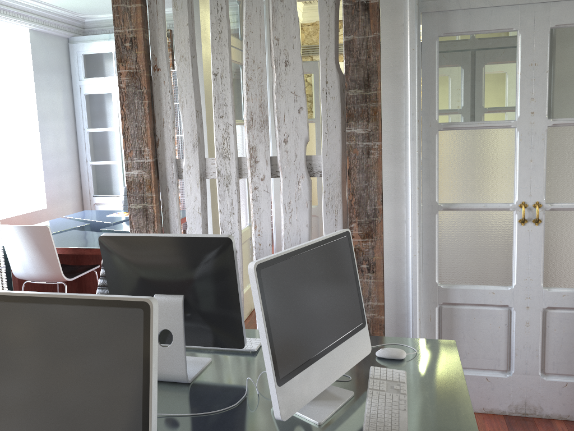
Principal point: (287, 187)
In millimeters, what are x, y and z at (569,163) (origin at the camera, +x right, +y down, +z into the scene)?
(1372, -117, 2407)

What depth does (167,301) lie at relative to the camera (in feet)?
5.45

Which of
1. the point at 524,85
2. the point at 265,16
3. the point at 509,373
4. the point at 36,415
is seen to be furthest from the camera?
the point at 265,16

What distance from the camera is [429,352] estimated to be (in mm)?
1781

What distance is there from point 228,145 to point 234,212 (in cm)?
38

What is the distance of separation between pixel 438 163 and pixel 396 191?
26 centimetres

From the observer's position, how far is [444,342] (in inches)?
73.1

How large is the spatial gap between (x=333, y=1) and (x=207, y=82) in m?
0.96

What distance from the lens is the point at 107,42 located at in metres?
6.26

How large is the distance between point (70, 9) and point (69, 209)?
96.3 inches

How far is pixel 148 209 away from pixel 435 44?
1795 millimetres

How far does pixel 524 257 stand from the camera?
2495 millimetres

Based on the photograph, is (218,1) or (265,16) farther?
(265,16)

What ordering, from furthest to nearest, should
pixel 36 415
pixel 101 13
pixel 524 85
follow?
pixel 101 13 → pixel 524 85 → pixel 36 415

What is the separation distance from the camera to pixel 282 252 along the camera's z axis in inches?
53.5

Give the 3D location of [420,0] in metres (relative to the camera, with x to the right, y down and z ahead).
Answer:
(0.65, -0.92, 2.43)

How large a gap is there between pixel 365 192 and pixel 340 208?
0.55ft

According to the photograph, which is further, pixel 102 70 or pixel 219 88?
pixel 102 70

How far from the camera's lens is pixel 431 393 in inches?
59.6

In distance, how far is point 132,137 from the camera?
2831 millimetres

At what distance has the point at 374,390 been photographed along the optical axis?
151 cm

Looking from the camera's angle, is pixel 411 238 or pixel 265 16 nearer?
pixel 411 238

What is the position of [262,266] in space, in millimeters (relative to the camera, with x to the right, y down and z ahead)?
(-65, 205, 1285)
